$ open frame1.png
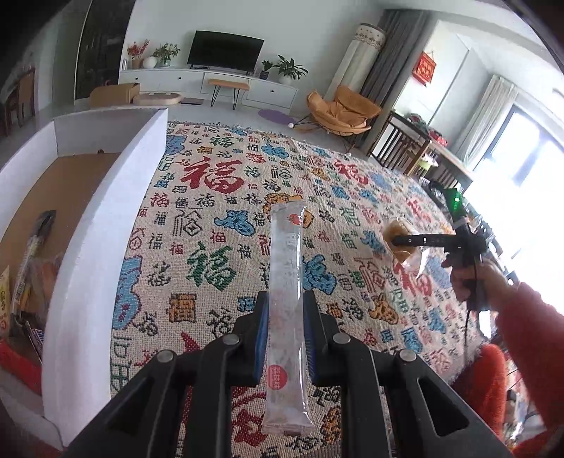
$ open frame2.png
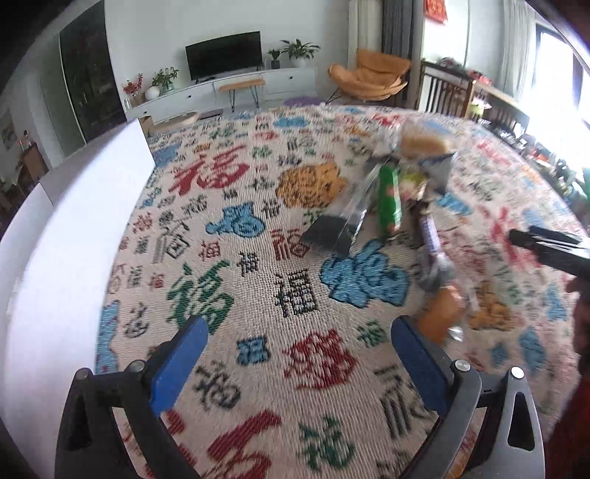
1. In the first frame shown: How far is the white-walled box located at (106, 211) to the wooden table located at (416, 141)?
250 cm.
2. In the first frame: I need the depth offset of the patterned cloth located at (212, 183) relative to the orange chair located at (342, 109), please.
-168 cm.
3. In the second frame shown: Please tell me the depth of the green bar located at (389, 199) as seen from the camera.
22 cm.
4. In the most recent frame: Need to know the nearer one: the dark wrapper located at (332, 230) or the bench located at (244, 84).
The dark wrapper.
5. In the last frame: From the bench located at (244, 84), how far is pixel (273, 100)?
43 cm.
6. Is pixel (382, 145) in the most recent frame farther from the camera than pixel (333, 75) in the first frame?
No.
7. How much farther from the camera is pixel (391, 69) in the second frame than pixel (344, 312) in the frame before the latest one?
127 cm.
